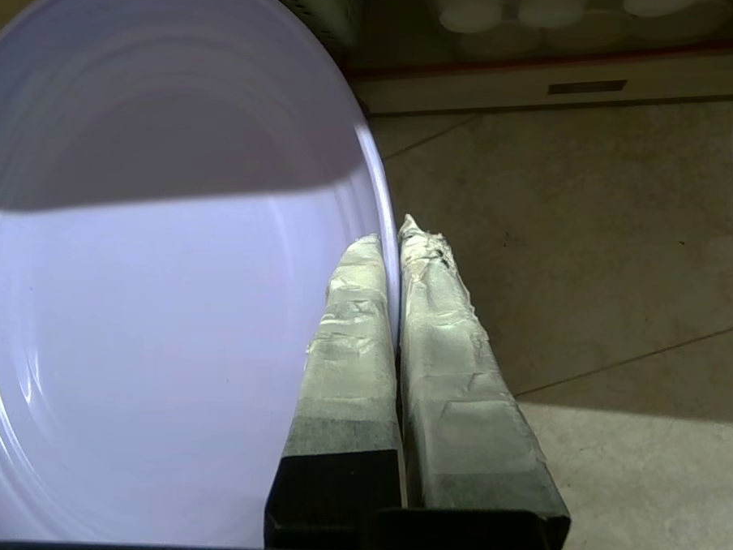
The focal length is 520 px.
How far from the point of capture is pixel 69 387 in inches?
7.18

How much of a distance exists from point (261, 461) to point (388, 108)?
524 mm

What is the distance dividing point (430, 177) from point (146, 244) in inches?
20.75

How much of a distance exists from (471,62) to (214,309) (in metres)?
0.474

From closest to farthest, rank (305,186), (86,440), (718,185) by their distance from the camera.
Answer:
1. (305,186)
2. (86,440)
3. (718,185)

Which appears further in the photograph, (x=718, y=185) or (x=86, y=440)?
(x=718, y=185)

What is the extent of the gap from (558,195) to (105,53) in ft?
1.810

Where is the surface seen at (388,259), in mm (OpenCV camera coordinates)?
(5, -4, 121)

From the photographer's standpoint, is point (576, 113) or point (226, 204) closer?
point (226, 204)

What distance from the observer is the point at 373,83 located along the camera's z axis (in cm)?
56.8

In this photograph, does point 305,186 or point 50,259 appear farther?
point 50,259

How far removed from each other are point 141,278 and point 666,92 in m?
0.542

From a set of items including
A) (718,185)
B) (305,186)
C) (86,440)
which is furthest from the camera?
(718,185)

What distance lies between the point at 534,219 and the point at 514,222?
0.024 meters

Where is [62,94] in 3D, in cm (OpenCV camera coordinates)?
(-10.9, -6.4, 18.2)

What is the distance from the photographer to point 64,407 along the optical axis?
0.595 feet

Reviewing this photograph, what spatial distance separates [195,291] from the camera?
0.171m

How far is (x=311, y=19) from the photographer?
48.9 centimetres

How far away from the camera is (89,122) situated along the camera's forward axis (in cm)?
18.4

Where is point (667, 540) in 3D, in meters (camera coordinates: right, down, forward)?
(0.333, 0.294, 0.586)

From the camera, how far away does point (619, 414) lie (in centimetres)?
60.7

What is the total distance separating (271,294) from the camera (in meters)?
0.161

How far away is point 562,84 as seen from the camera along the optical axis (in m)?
0.530
